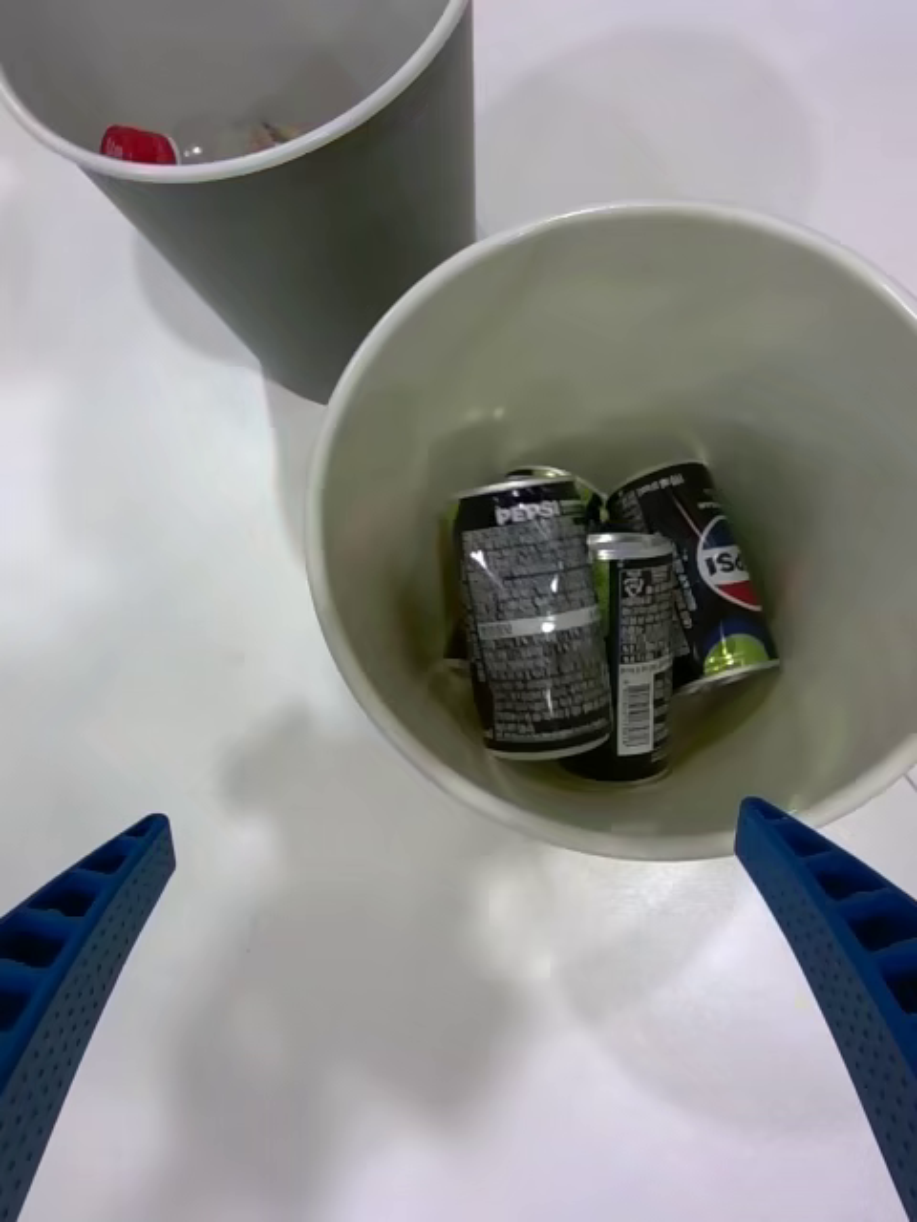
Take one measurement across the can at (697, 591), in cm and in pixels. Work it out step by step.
True span ≈ 10.5 cm
Edge pixels: (652, 469), (731, 683)
Span in the image = √((731 - 652)² + (683 - 469)²) = 228 px
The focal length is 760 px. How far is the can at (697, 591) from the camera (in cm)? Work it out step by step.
Distance = focal length · true span / span in the image = 760 · 10.5 / 228 = 35.0 cm
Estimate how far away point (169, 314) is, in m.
0.53
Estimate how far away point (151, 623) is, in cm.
47.7
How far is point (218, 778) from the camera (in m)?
0.45
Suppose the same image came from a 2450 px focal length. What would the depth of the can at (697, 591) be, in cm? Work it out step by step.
Distance = focal length · true span / span in the image = 2450 · 10.5 / 228 = 112.8 cm
